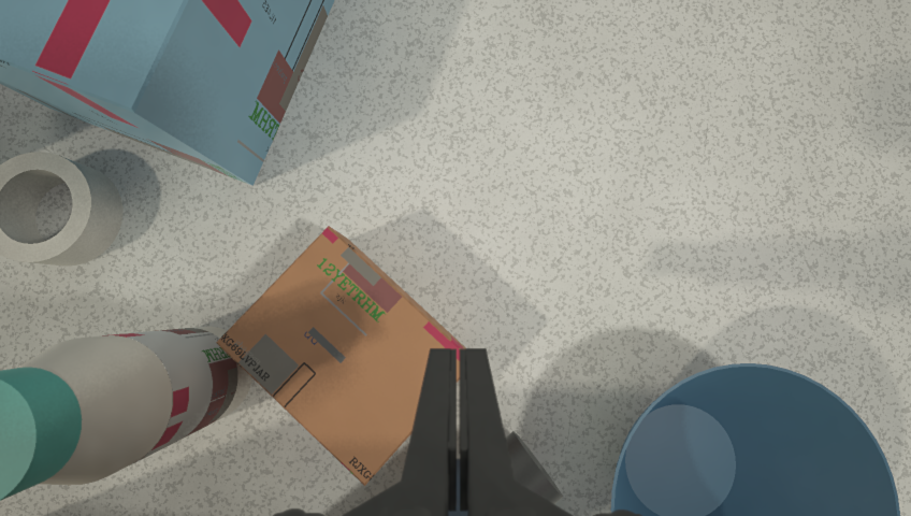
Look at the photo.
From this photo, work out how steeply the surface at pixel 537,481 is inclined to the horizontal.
around 3°
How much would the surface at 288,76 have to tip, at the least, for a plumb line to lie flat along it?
around 0°
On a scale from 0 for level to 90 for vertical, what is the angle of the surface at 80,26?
around 0°
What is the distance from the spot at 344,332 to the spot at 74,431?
around 3.1 in
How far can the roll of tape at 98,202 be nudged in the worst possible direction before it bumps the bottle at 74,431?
around 2.1 in
